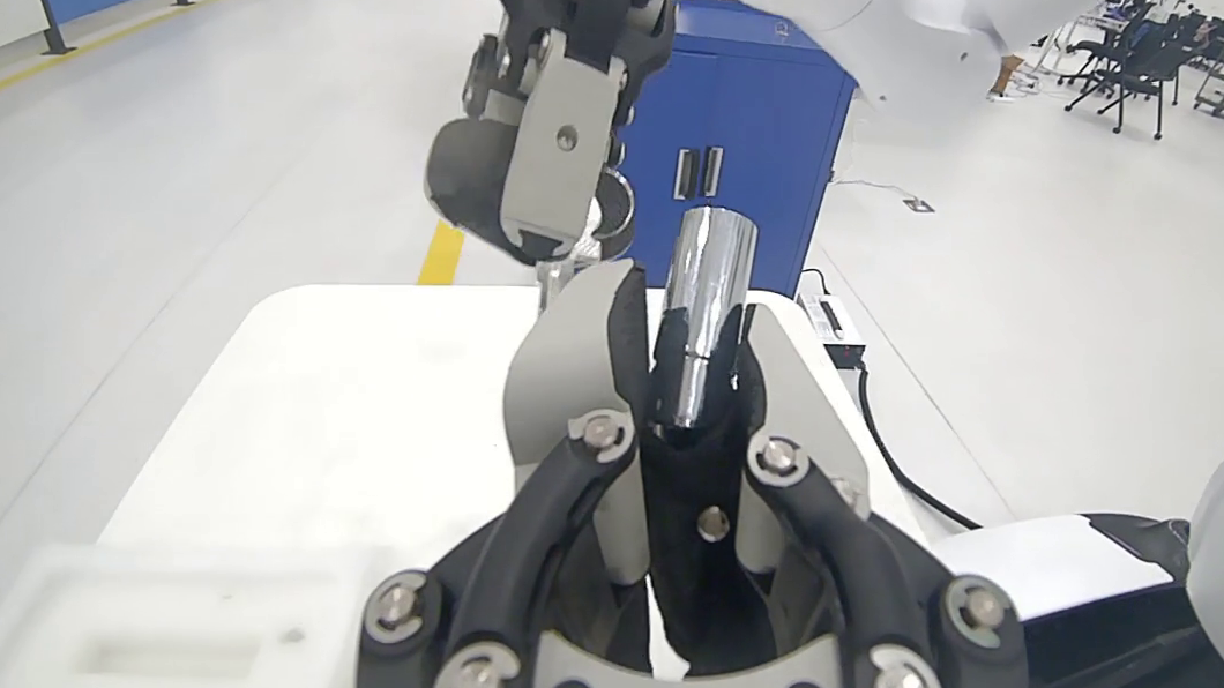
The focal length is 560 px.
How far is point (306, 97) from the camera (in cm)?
269.4
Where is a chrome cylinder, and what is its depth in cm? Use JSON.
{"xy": [709, 274], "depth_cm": 12.2}
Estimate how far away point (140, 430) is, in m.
1.08
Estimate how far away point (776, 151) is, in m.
1.20
